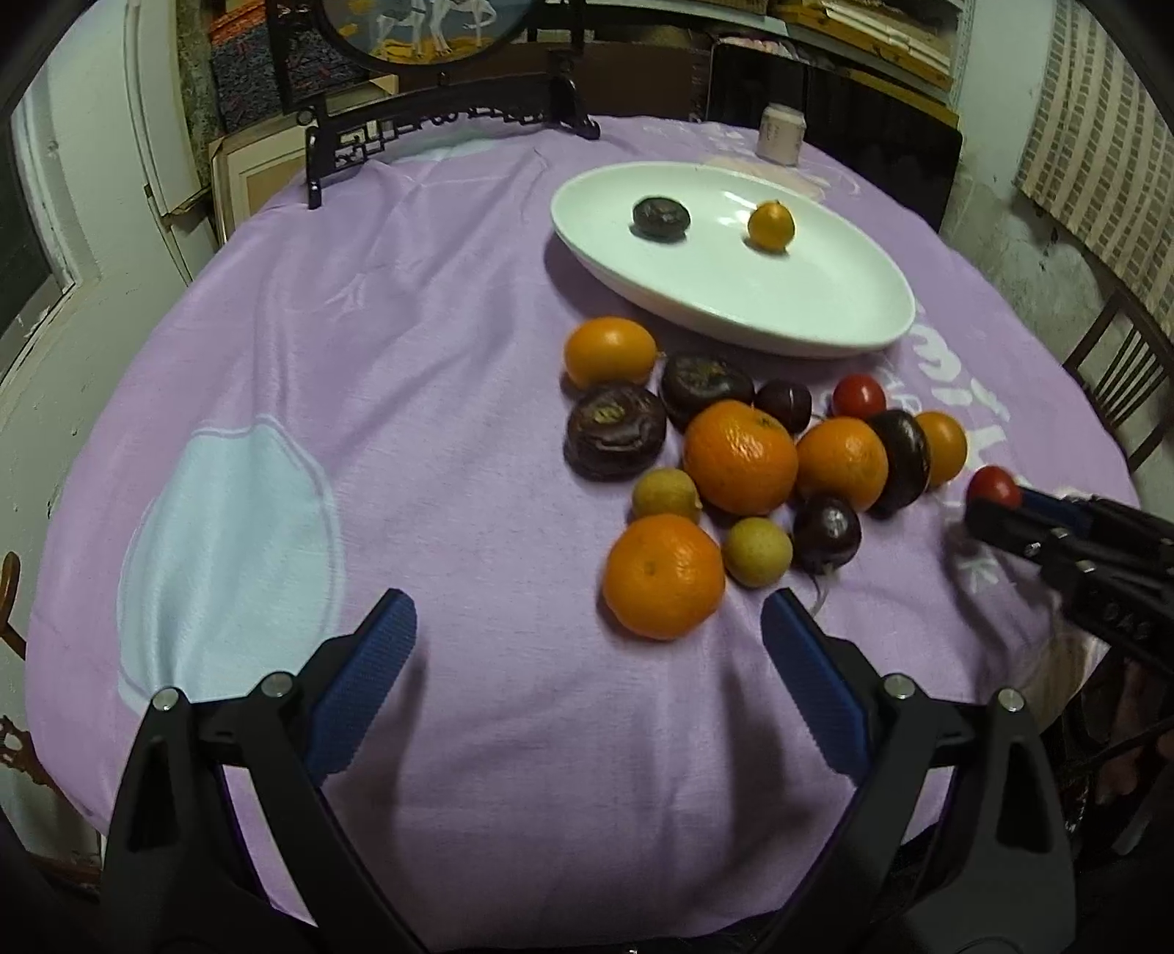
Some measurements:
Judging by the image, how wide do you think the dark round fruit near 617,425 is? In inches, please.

Somewhere near 1.5 in.

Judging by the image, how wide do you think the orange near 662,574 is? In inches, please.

Somewhere near 1.4 in.

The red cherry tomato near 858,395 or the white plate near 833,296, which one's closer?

The red cherry tomato.

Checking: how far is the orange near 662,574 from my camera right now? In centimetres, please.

12.6 cm or so.

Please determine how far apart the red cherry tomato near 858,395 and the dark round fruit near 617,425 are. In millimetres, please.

Around 119 mm, point to point.

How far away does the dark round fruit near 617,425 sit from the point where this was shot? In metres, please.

Maybe 0.169 m.

